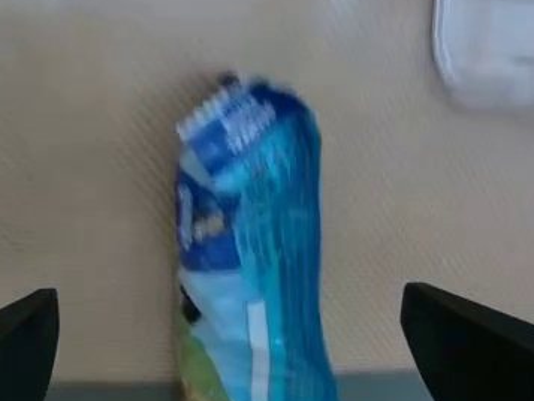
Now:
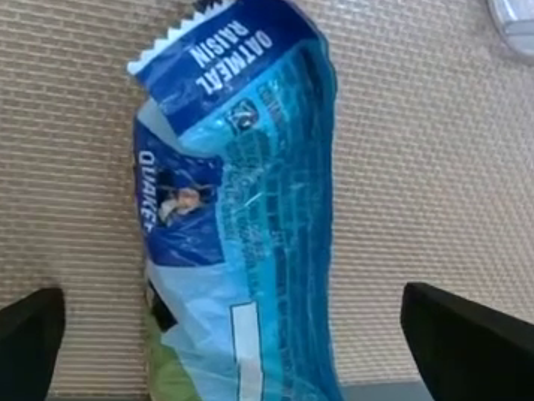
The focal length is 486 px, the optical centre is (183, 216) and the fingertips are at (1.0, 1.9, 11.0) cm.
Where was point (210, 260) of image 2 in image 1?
[230, 269]
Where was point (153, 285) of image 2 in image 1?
[184, 287]
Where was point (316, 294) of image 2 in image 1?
[310, 295]
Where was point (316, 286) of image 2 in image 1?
[310, 289]
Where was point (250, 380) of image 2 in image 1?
[260, 365]
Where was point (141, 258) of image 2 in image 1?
[169, 266]
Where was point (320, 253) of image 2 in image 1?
[313, 263]
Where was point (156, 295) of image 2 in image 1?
[186, 296]
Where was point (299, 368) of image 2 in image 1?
[299, 355]
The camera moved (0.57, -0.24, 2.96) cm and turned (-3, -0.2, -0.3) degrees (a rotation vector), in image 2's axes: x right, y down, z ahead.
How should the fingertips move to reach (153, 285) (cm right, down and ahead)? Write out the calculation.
Same point in image 1: (184, 287)
Lens distortion: small
Corrected for the turn = (184, 287) rotated by (3, 0.2, 0.3) degrees = (185, 261)
Parallax in x = 185 - 153 = 32 px
Pixels from centre = 185 - 183 = 2 px
Depth = (focal length * move right - pixels from centre * move ahead) / parallax = (486 * 0.57 - 2 * 2.96) / 32 = (277.02 - 5.92) / 32 = 271.1 / 32 = 8.5 cm
Right of the camera = (x - centre x) * depth / focal length = (153 - 183) * 8.5 / 486 = -0.5 cm
Down from the camera = (y - centre y) * depth / focal length = (285 - 216) * 8.5 / 486 = 1.2 cm
Offset = (right, down, depth) - fingertips = (-0.5, 1.2, 8.5) - (1.0, 1.9, 11.0) = (-1.5, -0.7, -2.5) cm
Between the fingers? maybe
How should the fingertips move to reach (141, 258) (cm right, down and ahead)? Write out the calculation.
Same point in image 1: (169, 266)
Lens distortion: small
Corrected for the turn = (169, 266) rotated by (3, 0.2, 0.3) degrees = (171, 240)
Parallax in x = 171 - 141 = 30 px
Pixels from centre = 171 - 183 = -12 px
Depth = (focal length * move right - pixels from centre * move ahead) / parallax = (486 * 0.57 - (-12) * 2.96) / 30 = (277.02 - (-35.52)) / 30 = 312.54 / 30 = 10.4 cm
Right of the camera = (x - centre x) * depth / focal length = (141 - 183) * 10.4 / 486 = -0.9 cm
Down from the camera = (y - centre y) * depth / focal length = (258 - 216) * 10.4 / 486 = 0.9 cm
Offset = (right, down, depth) - fingertips = (-0.9, 0.9, 10.4) - (1.0, 1.9, 11.0) = (-1.9, -1.0, -0.6) cm
Between the fingers? maybe
